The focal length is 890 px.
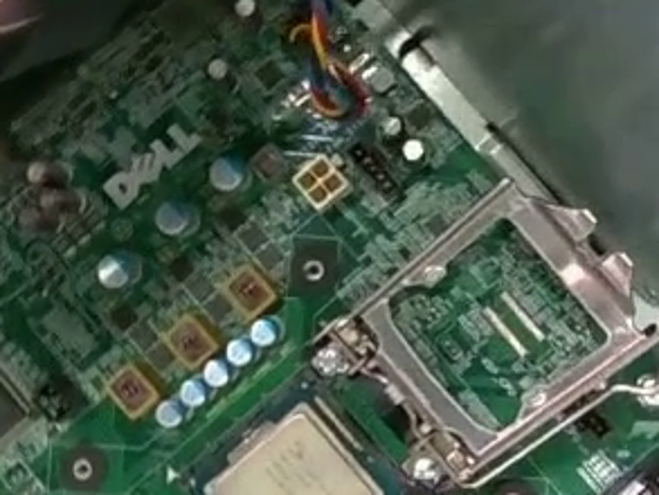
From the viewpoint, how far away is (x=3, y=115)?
17.8cm

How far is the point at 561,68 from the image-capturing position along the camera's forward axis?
0.15 metres

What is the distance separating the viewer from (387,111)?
22.2 cm

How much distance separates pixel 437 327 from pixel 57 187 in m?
0.10

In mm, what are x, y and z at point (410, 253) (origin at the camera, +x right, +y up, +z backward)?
(20, -1, -221)

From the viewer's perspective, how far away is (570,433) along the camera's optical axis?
21.6cm

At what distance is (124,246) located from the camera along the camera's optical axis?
0.745 ft

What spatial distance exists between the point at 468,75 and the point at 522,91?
3.5cm

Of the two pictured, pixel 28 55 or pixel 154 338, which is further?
pixel 154 338

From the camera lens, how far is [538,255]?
0.21 m

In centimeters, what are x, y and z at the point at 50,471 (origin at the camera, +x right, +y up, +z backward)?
(-6.9, -5.5, -22.7)

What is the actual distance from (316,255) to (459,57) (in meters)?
0.06

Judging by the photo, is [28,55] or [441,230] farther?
[441,230]

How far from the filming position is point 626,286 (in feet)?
0.69

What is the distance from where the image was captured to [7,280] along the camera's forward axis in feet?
0.75

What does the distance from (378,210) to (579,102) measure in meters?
0.08

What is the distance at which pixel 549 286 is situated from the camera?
0.695 ft

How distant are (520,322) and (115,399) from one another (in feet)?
0.33

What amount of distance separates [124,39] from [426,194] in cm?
8.5

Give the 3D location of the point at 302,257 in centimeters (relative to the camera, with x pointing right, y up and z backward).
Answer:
(-0.6, -0.2, -22.3)
